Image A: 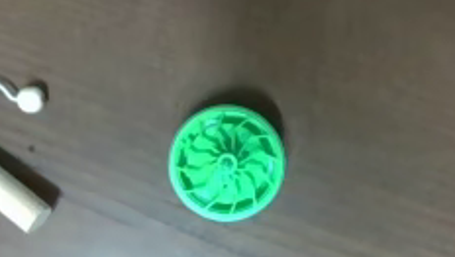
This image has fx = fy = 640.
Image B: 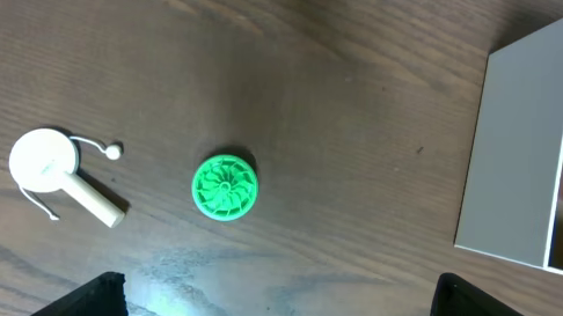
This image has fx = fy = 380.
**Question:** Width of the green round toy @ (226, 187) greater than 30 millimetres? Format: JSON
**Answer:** {"result": true}

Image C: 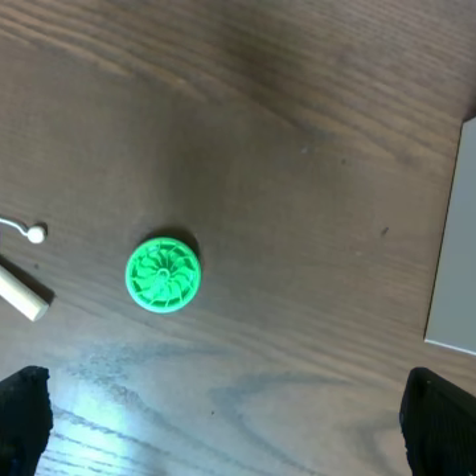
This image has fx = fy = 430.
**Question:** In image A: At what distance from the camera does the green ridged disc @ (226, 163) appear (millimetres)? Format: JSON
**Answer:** {"result_mm": 285}

